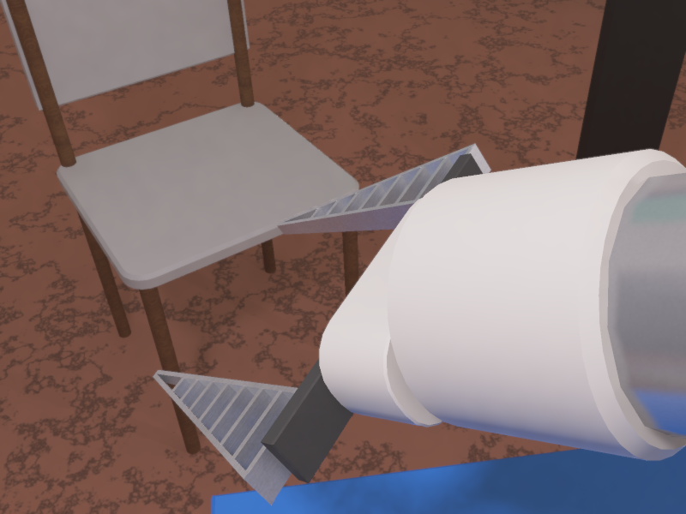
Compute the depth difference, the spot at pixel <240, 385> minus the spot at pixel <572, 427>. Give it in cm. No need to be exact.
8

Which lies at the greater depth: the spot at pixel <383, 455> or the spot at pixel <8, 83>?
spot at pixel <8, 83>

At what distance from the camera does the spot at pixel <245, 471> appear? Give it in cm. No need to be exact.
21

